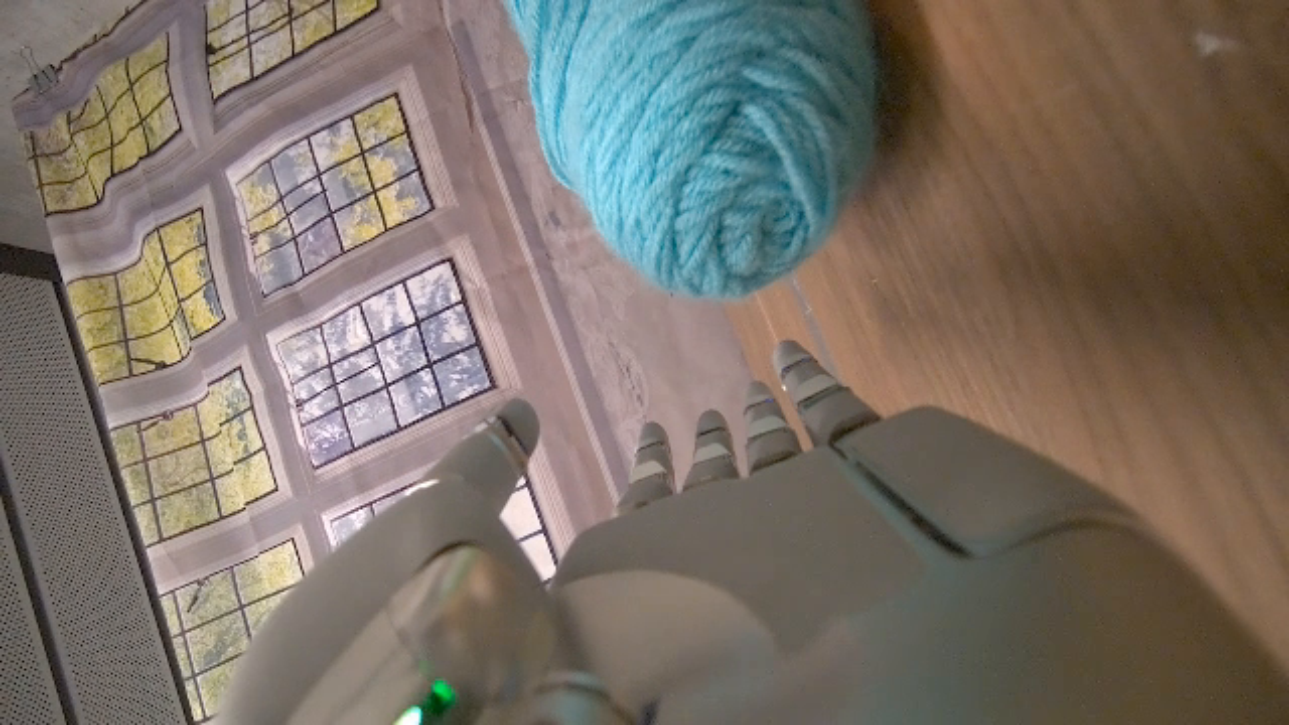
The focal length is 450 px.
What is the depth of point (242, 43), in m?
0.660
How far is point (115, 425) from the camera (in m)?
0.642
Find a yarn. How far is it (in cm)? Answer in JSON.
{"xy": [705, 97], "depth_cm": 12.5}
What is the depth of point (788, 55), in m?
0.122
